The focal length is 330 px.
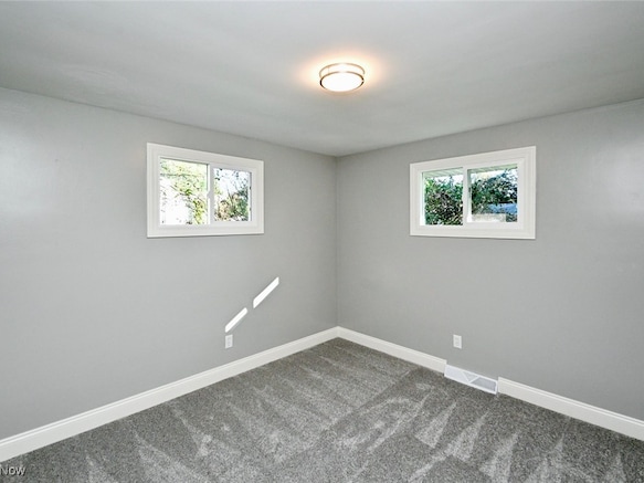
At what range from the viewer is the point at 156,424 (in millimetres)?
2508

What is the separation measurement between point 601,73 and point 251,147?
2.79m

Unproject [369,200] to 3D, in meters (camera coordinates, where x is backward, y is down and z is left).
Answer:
(-4.05, -0.50, -0.57)

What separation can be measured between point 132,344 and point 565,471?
3158 millimetres

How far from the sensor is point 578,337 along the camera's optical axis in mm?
2662

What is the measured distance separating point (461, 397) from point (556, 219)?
1696 mm

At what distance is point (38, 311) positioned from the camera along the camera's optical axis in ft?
7.41

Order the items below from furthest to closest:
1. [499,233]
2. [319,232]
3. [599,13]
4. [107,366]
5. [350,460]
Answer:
[319,232]
[499,233]
[107,366]
[350,460]
[599,13]

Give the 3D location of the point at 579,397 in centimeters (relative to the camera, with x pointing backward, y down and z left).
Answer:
(-266, 123, -202)

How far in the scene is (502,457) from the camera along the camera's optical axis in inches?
86.2

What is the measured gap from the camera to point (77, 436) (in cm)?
238

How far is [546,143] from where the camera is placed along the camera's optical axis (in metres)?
2.76

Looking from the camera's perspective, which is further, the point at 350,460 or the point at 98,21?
the point at 350,460

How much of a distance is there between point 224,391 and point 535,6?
3344 mm

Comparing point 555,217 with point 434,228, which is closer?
point 555,217

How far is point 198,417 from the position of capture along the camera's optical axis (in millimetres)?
2612

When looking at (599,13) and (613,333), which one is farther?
(613,333)

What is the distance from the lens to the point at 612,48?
5.58 ft

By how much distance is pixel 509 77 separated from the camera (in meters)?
2.05

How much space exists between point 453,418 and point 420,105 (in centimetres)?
241

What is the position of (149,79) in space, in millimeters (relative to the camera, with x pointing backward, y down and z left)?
(-2029, -996, 1058)

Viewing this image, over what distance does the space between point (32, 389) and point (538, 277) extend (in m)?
3.91

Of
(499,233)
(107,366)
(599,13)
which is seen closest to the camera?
(599,13)
